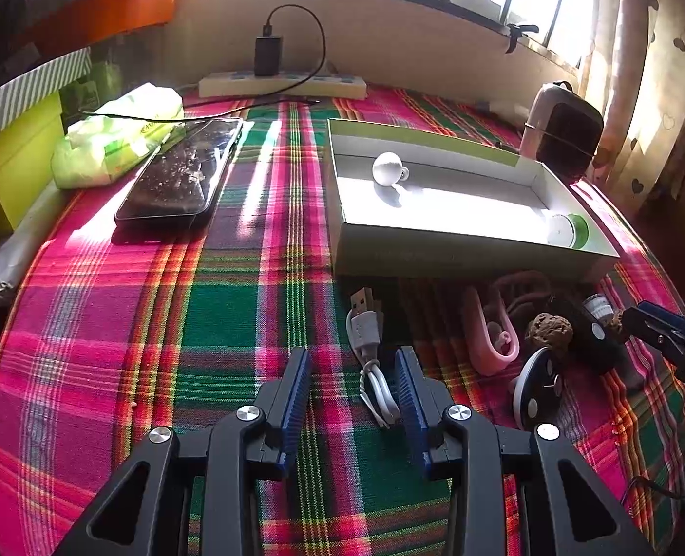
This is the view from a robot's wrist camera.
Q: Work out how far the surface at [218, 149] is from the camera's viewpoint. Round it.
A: Roughly 9 inches.
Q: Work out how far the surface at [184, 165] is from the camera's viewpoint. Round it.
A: Roughly 8 inches.
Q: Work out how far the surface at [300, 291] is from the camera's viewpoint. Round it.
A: Roughly 6 inches.
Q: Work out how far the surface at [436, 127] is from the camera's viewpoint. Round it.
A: Roughly 14 inches.
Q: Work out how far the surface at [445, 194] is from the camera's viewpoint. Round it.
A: Roughly 9 inches.
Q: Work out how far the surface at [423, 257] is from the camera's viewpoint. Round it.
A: Roughly 6 inches.
